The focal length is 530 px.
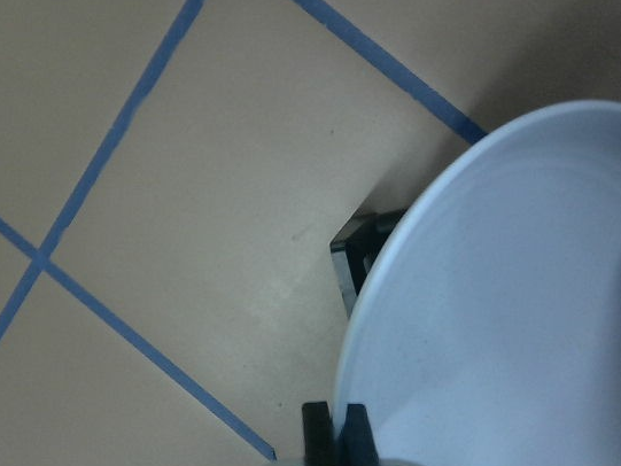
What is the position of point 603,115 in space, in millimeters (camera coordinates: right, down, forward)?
(107, -43, 200)

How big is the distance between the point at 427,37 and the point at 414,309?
15.8 centimetres

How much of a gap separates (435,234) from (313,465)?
0.319 ft

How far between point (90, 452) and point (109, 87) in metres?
0.259

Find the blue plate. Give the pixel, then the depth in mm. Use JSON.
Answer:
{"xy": [519, 313], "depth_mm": 209}

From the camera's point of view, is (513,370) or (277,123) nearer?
(513,370)

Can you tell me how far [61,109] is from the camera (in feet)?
1.084

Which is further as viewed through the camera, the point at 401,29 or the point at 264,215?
the point at 264,215

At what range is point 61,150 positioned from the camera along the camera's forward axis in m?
0.336

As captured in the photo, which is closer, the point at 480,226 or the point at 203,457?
the point at 480,226

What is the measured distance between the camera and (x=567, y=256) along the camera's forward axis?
20.9 cm

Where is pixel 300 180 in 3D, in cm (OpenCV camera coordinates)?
(-0.6, -3.0, 31.0)

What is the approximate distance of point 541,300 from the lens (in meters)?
0.210

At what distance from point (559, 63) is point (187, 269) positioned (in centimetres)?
23.8

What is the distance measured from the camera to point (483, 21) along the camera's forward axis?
0.275 meters

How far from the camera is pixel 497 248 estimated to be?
0.201m

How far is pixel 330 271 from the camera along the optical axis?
1.041ft

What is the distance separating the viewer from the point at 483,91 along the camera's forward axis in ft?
0.925
